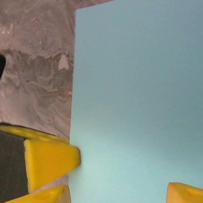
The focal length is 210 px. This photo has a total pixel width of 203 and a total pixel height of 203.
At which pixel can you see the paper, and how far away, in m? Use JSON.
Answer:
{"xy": [143, 91], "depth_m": 0.162}

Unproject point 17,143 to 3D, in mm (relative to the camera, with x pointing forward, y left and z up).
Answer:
(142, 55, -28)

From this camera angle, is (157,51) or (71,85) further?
(71,85)

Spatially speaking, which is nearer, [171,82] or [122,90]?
[171,82]

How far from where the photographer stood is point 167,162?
144 mm

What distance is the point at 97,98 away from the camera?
0.202m

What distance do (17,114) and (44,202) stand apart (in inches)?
11.47

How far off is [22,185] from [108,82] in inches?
4.13

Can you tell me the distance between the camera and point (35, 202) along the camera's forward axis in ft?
0.244

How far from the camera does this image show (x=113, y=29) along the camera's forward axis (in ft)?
0.619

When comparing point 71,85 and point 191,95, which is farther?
point 71,85

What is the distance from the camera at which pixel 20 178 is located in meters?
0.140

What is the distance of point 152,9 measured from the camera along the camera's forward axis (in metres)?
0.159

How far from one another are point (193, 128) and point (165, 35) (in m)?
0.067

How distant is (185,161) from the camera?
0.440 feet

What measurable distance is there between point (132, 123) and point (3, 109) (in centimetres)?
29.9

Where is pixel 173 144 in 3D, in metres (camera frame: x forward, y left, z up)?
(0.141, -0.049, -0.029)

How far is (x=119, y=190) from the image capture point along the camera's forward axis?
0.176 meters
